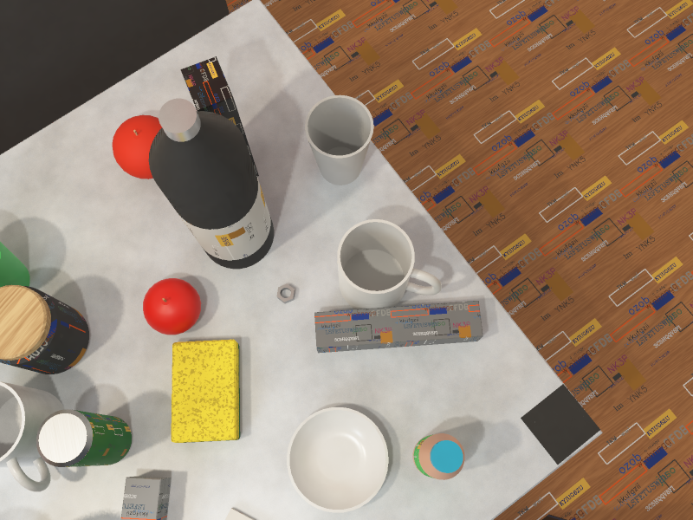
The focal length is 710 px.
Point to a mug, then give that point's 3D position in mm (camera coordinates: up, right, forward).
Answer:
[378, 266], at (-8, 38, 845)

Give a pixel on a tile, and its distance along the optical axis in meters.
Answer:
(560, 424), 0.798 meters

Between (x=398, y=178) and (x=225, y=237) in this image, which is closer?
(x=225, y=237)

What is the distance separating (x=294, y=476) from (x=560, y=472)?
85.1 cm

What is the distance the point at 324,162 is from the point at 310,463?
333 mm

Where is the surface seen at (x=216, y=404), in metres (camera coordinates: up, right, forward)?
(-0.157, -0.142, 0.779)

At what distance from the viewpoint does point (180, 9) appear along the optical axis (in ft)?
3.655

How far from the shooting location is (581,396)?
4.845 feet

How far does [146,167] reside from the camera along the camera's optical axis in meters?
0.829

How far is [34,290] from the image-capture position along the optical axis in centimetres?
73.7

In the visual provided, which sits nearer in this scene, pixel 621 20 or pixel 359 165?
pixel 359 165

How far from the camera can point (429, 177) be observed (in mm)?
1605

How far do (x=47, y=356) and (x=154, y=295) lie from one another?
0.408 feet

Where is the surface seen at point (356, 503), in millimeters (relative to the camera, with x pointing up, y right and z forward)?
(-258, 11, 758)

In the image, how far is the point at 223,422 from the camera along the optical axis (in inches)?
30.47

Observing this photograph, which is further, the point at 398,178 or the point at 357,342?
the point at 398,178

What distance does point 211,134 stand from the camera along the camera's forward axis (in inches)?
23.36

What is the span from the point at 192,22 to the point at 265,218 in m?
0.534

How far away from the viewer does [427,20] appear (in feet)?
5.612
